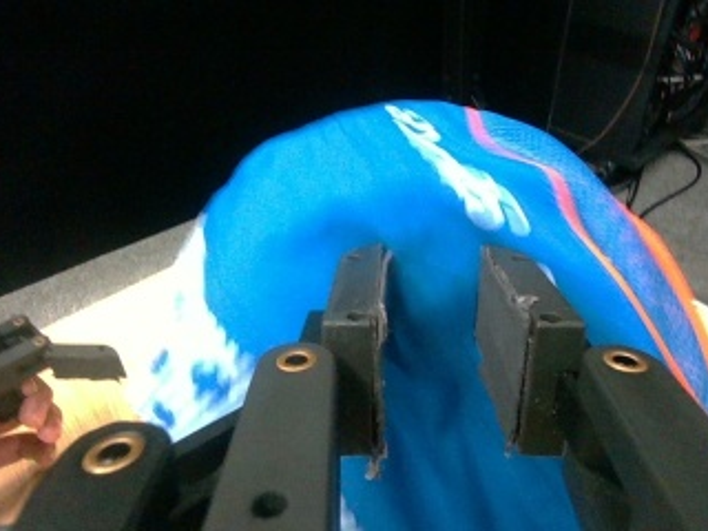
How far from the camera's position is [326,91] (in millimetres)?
1325

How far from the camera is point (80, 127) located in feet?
3.491

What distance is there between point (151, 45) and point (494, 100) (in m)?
0.984

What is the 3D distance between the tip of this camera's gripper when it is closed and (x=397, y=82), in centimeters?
143.3

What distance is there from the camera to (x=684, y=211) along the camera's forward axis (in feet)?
4.552

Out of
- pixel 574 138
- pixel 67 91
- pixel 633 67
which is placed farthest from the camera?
pixel 574 138

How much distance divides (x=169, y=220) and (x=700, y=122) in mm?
1801

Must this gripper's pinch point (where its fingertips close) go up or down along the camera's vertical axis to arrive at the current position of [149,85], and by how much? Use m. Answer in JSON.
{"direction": "up", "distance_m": 0.405}

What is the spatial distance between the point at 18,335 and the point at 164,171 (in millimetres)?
1002

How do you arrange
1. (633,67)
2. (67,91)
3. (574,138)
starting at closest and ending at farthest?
(67,91)
(633,67)
(574,138)

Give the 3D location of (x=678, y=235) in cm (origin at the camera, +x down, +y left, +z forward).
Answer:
(-8.6, -92.8, 131.3)

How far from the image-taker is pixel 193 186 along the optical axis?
128.4 cm

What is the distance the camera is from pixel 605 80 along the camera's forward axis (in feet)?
4.178

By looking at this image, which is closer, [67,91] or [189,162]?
[67,91]

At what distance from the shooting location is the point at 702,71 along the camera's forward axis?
1.438 m

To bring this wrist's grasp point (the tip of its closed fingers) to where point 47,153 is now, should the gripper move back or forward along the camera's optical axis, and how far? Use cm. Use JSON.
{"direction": "forward", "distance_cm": 95.0}

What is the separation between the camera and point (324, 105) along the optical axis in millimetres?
1347

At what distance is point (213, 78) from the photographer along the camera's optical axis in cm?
115.2

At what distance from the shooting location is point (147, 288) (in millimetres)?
488

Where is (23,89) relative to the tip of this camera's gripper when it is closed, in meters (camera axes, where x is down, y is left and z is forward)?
(-0.349, 0.658, 0.860)

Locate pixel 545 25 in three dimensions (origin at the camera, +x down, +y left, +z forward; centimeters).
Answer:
(-64.7, -51.6, 125.7)

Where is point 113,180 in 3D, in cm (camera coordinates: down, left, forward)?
(-20.1, 56.4, 116.8)

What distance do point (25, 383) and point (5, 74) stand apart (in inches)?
35.64

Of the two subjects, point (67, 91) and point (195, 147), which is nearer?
point (67, 91)

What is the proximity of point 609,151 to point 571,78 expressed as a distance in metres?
0.270

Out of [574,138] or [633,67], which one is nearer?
[633,67]

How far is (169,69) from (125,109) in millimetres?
132
